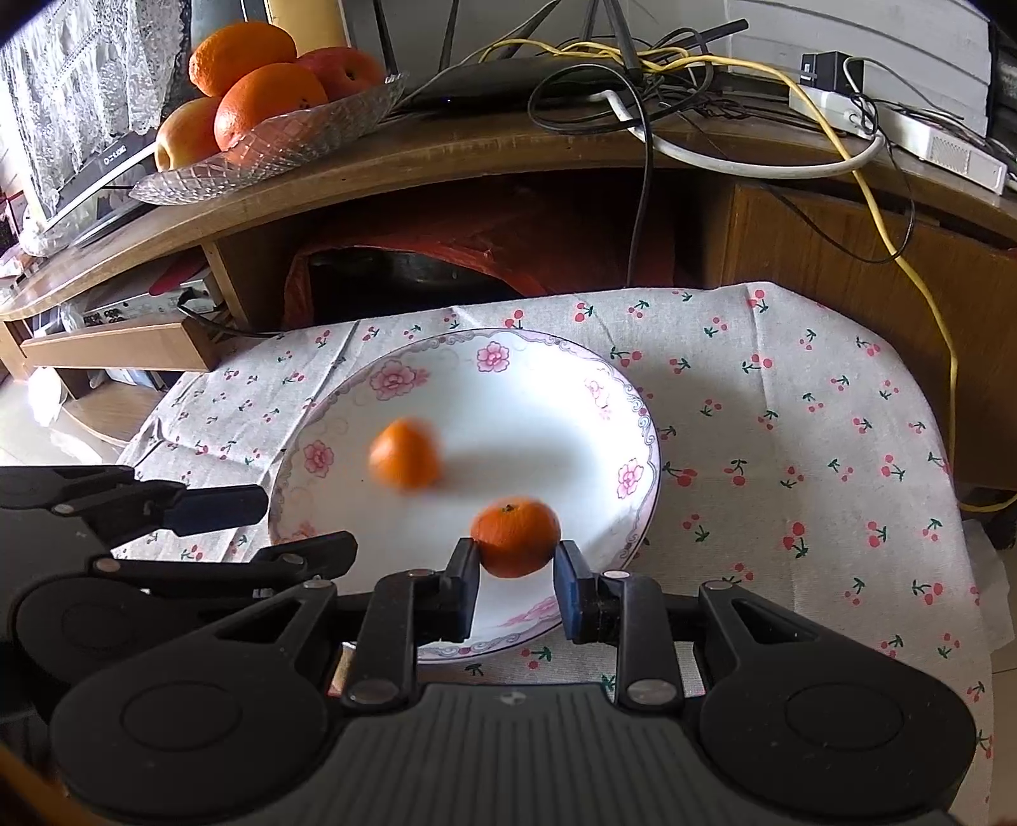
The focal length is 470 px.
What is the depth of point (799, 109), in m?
0.321
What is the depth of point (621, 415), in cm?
21.9
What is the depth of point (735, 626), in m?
0.071
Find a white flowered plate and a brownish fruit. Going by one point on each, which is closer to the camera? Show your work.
White flowered plate: pixel (527, 411), depth: about 25.5 cm
Brownish fruit: pixel (517, 532), depth: about 14.2 cm
Comparison: 14.2 < 25.5
Closer: brownish fruit
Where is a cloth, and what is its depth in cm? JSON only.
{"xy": [806, 483], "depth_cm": 20.3}
